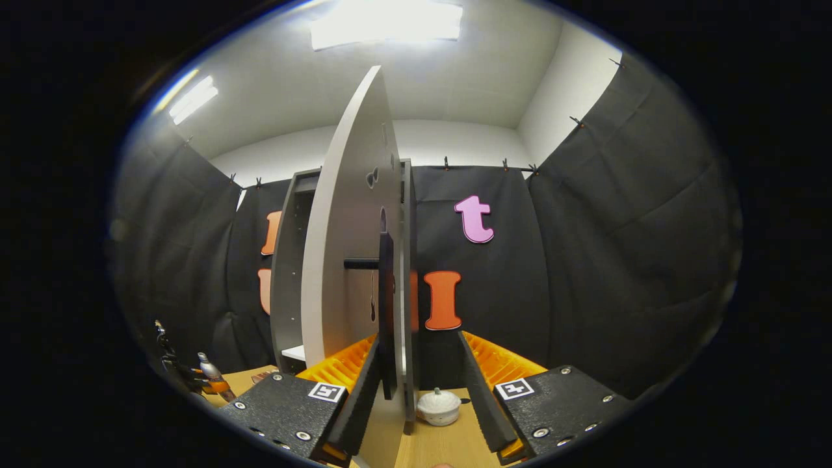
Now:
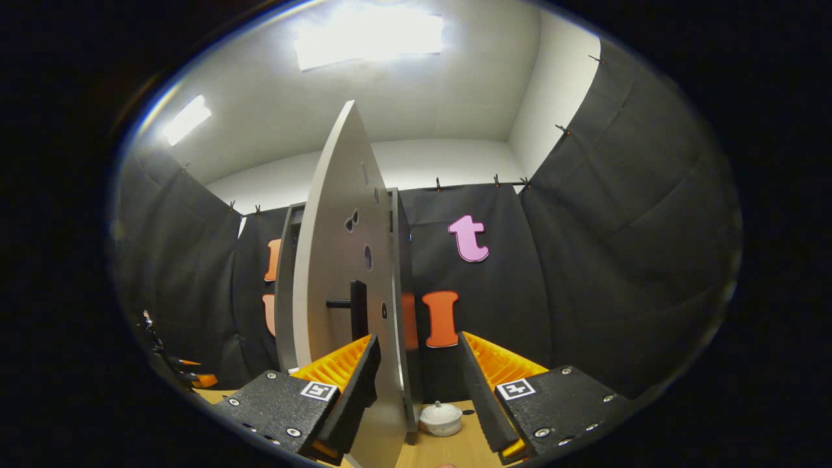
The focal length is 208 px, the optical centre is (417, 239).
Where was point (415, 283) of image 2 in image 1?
[418, 260]
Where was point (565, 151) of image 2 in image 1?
[578, 142]
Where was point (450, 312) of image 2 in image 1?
[452, 293]
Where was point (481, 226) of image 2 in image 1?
[487, 208]
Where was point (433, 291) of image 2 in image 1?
[435, 270]
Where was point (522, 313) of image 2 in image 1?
[523, 299]
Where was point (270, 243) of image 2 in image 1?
[269, 215]
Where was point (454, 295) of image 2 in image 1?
[456, 276]
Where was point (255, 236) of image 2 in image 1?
[254, 208]
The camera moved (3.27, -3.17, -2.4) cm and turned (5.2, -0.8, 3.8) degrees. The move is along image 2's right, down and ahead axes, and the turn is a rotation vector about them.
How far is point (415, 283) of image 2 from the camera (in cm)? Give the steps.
Same point in image 1: (418, 260)
Lens distortion: small
With the camera's turn undone = (418, 260) rotated by (-5.2, 0.8, -3.8) degrees = (423, 279)
Parallax in x = 423 − 415 = 8 px, too small to triangulate
Depth ≈ 88.7 cm
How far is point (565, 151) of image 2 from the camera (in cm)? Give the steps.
Same point in image 1: (578, 142)
Lens distortion: too large to triangulate
Depth ≈ 64.8 cm
